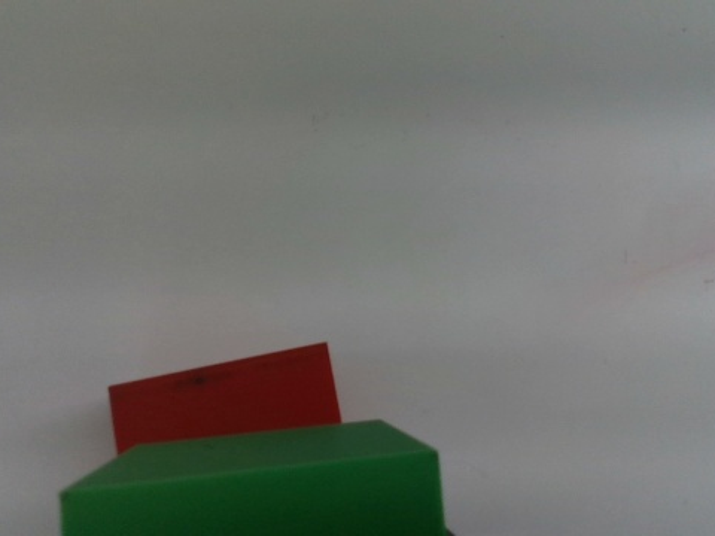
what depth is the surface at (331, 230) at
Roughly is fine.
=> 8 inches
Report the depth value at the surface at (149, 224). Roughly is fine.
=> 8 inches
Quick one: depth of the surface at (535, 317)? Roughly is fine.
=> 8 inches
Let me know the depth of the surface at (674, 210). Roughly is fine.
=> 8 inches
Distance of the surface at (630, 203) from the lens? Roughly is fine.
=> 8 inches
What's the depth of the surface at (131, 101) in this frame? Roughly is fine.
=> 8 inches
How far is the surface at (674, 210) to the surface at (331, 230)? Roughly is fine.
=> 4 inches
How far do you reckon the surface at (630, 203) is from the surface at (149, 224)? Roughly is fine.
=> 6 inches
